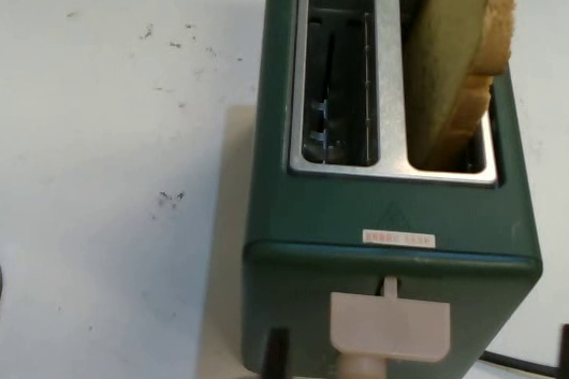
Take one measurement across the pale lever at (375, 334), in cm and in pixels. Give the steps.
True span ≈ 5.1 cm
Edges: (334, 347), (450, 313)
Span in pixels = √((450 − 334)² + (347 − 313)²) = 121 px
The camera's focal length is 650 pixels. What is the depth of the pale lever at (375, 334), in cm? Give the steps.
Distance = focal length × true span / span in pixels = 650 × 5.1 / 121 = 27.4 cm
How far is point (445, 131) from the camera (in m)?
0.308
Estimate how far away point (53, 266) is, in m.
0.431
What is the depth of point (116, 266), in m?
0.434
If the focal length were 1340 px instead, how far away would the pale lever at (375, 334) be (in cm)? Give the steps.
Distance = focal length × true span / span in pixels = 1340 × 5.1 / 121 = 56.5 cm
